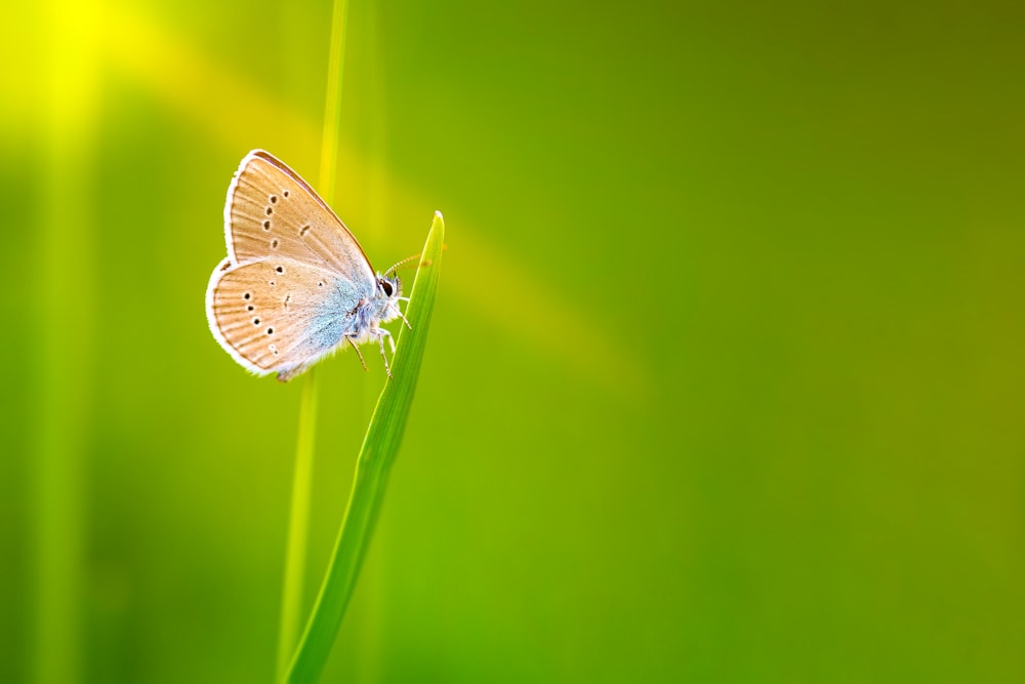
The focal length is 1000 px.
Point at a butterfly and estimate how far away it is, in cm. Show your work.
Position in the image: (292, 277)
Opposite edges: (239, 164), (364, 367)
Span in the image = √((364 − 239)² + (367 − 164)²) = 238 px
Actual span ≈ 2.1 cm
Depth = focal length × actual span / span in the image = 1000 × 2.1 / 238 = 8.8 cm
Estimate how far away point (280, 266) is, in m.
0.090
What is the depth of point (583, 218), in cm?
10.2
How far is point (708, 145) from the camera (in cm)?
10.3
